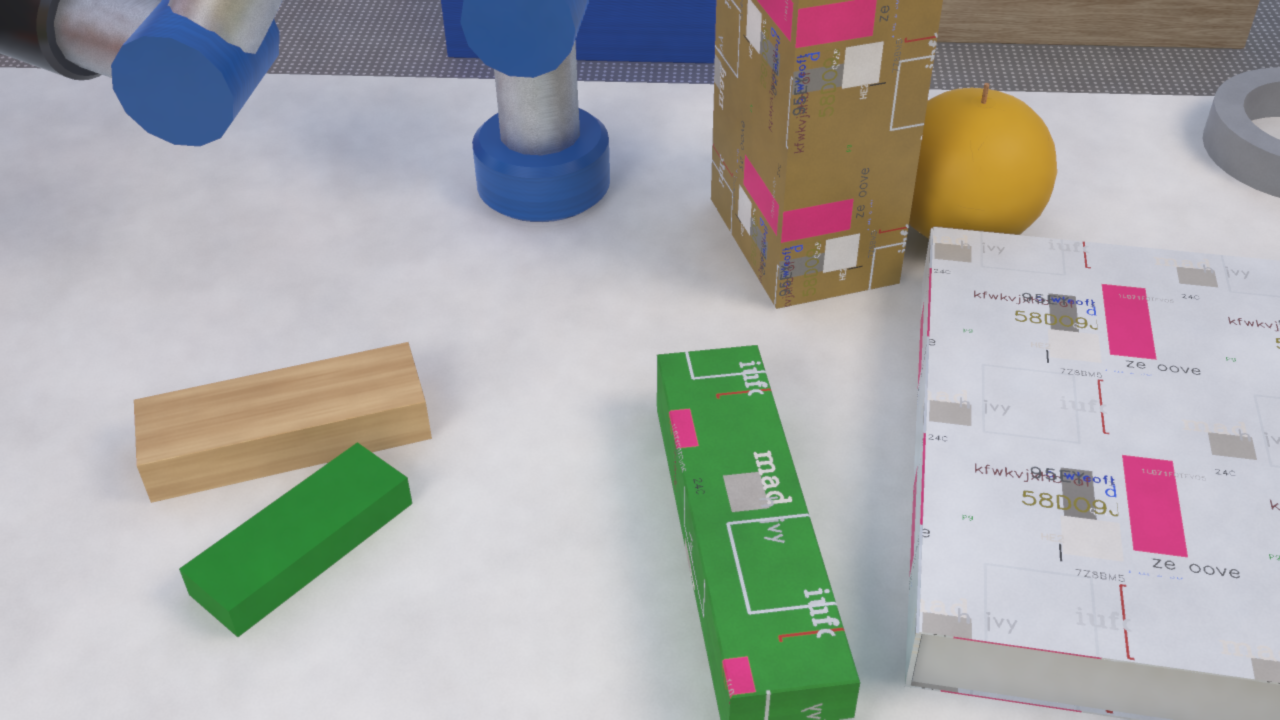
depth from camera for the box at <751, 543>
Report lengths in m.
0.491 metres.
What depth would a depth sensor at the camera report for the block at <278, 421> (m)?
0.560 metres.
What distance separates the spot at pixel <333, 498> from the camera (m)?
0.536 metres.
Tell me how far into the scene the spot at pixel <934, 201> sits, measured from the camera. Report lengths in m.
0.643 metres.
